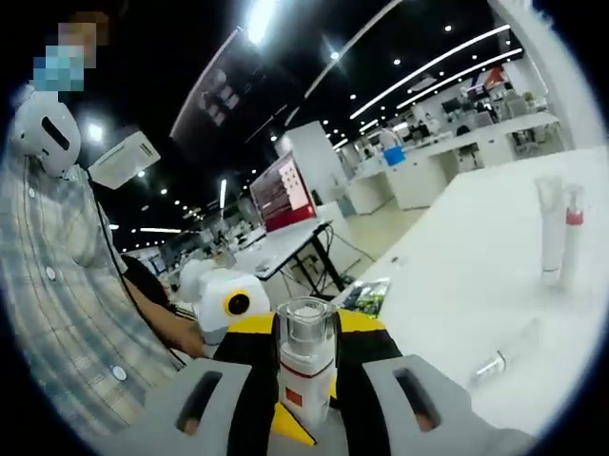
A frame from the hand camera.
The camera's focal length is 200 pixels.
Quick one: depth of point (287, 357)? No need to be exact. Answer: 0.1 meters
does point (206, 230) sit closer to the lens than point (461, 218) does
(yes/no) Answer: No
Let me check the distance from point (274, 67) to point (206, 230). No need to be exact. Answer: 4.9 meters
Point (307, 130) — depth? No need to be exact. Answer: 4.7 meters
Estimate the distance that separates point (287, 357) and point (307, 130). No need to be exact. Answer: 5.2 meters
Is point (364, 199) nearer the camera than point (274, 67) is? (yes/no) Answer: No
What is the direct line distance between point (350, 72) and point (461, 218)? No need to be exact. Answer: 4.0 meters
